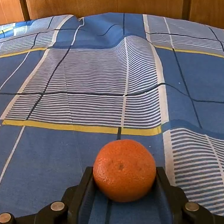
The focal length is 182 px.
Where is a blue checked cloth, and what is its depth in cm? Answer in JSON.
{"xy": [216, 101], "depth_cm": 17.7}
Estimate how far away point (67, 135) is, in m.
0.15
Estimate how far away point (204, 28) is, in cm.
29.2
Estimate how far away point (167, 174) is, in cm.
11.7
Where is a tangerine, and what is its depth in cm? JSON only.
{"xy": [124, 169], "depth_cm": 9.7}
